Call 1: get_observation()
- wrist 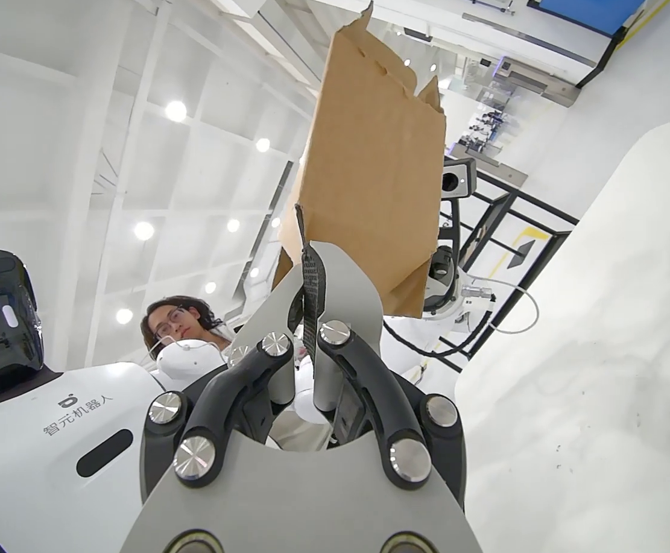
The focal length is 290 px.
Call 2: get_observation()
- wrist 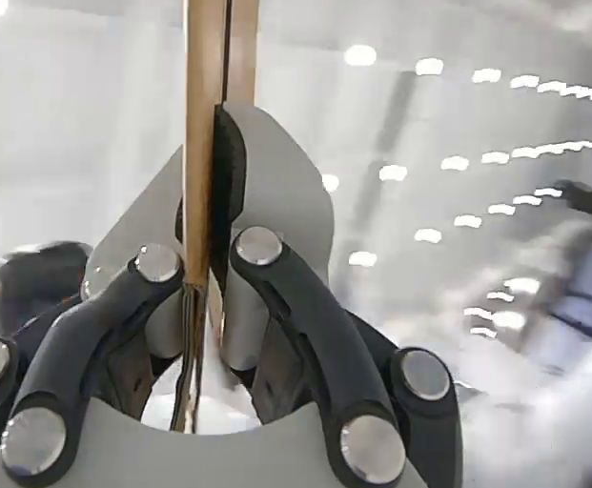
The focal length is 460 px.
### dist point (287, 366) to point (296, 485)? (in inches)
Somewhere around 0.9in.

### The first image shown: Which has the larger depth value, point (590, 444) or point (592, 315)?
Farther: point (592, 315)

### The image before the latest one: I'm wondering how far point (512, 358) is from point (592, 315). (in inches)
It comes to 6.3in.

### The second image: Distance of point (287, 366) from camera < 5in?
Yes

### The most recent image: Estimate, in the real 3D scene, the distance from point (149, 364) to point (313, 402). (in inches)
Close to 1.4in.

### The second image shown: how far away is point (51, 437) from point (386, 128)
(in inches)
Around 213.6in, point to point.

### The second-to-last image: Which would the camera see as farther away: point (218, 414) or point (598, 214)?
Point (598, 214) is further away.

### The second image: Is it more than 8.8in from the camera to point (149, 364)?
No

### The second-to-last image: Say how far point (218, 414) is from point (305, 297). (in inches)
Just about 2.2in.

